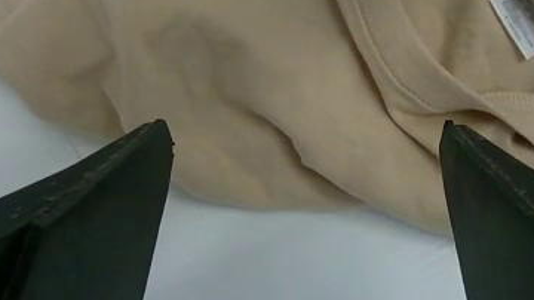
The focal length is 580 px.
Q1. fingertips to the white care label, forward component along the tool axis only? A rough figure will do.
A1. ~0.10 meters

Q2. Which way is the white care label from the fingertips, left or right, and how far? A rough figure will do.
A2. right by 0.10 meters

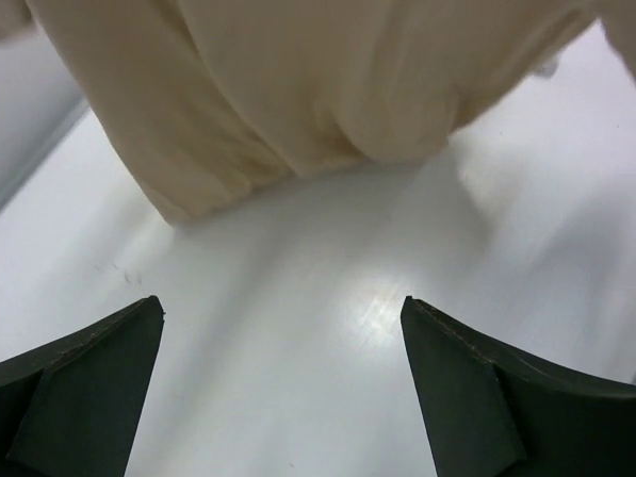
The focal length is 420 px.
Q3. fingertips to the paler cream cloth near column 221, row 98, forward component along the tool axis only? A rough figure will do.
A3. ~0.24 meters

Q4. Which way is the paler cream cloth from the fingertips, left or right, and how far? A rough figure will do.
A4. left by 0.06 meters

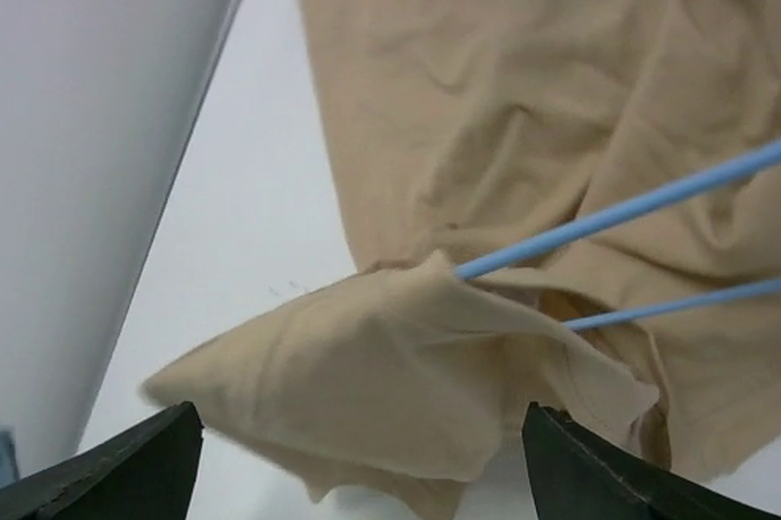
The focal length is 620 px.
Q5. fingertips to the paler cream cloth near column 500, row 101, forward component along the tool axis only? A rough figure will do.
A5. ~0.26 meters

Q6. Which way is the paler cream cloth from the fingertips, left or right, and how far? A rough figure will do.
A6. right by 0.07 meters

